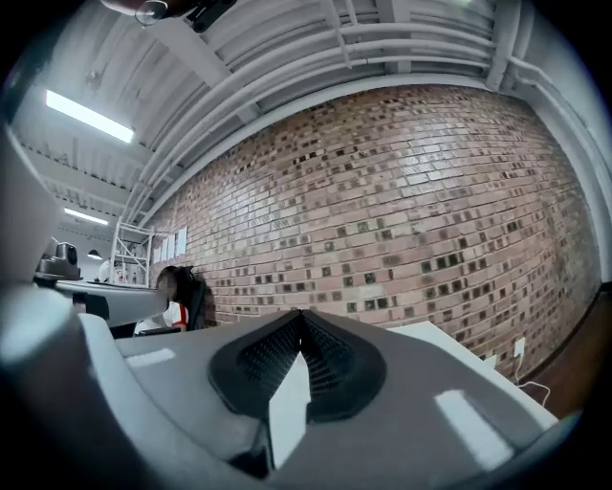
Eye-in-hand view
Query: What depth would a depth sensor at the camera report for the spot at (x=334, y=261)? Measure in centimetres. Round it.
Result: 64
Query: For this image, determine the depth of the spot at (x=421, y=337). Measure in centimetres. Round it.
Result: 35
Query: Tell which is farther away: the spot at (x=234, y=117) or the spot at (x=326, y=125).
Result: spot at (x=234, y=117)
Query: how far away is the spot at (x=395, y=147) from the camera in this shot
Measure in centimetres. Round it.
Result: 62
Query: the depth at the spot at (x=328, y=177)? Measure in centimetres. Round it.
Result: 73
